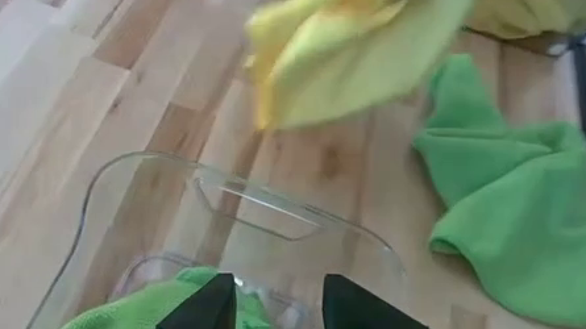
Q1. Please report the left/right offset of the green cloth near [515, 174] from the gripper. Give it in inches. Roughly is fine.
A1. right by 8

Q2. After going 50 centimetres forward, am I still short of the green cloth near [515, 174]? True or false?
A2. False

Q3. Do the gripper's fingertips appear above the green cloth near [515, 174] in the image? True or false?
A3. False

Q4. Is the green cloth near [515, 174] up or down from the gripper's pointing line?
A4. down

